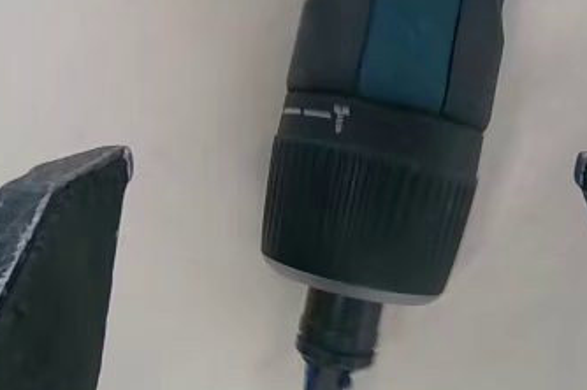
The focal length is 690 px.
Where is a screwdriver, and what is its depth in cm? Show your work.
Location: (401, 39)
Endpoints: (296, 43), (494, 85)
Span in the image = sqrt((494 - 296)**2 + (85 - 43)**2) = 202 px
Real span ~ 3.5 cm
Depth = focal length * real span / span in the image = 690 * 3.5 / 202 = 12.0 cm
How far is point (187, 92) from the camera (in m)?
0.144
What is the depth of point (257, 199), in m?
0.139
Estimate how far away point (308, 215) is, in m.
0.116
